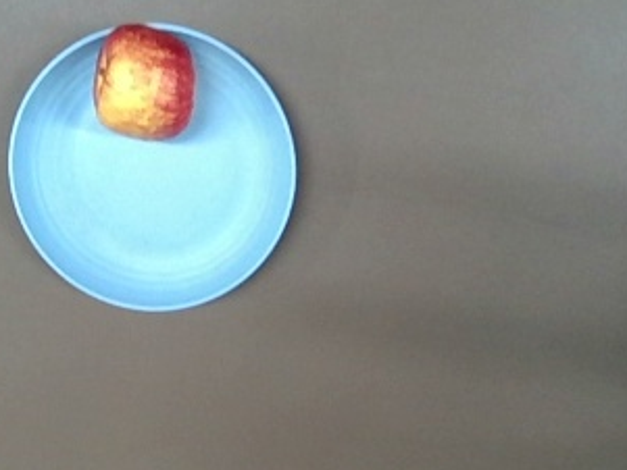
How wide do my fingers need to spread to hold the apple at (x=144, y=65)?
About 6.4 centimetres, judging by the image.
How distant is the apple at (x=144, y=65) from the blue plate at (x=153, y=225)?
~12.9 centimetres
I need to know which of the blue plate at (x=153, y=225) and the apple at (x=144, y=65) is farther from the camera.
My answer is the blue plate.
